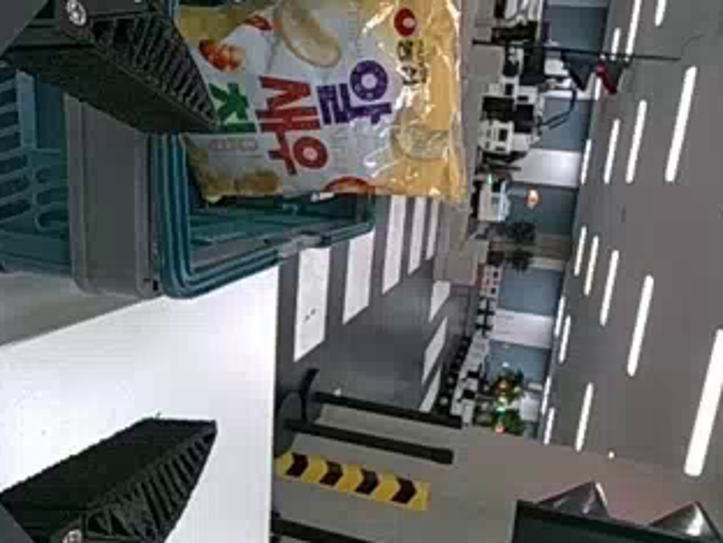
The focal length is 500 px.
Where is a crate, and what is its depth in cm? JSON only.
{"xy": [100, 216], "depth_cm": 19.6}
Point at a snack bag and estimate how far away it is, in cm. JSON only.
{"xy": [332, 80], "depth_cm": 35.7}
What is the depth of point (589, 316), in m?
9.610
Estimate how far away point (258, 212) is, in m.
0.480
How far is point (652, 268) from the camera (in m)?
6.030
